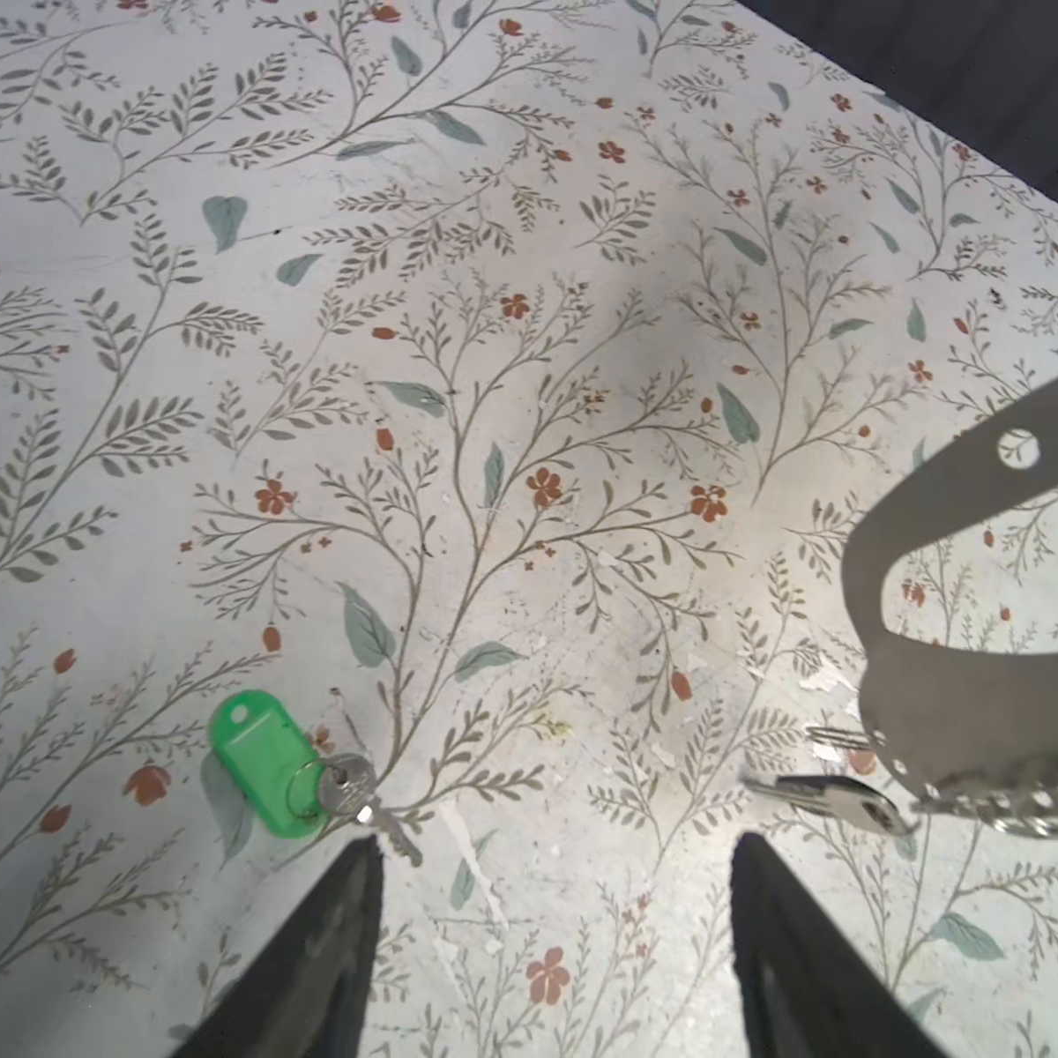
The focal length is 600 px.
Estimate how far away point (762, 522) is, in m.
0.272
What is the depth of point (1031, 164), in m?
0.479
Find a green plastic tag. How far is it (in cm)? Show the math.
Position in the image: (261, 743)
Edges: (229, 698), (318, 829)
Span in the image = √((318 - 229)² + (829 - 698)²) = 158 px
Actual span ≈ 5.0 cm
Depth = focal length · actual span / span in the image = 600 · 5.0 / 158 = 19.0 cm
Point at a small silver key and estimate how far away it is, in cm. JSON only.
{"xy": [349, 799], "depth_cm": 19.4}
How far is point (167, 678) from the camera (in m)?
0.197
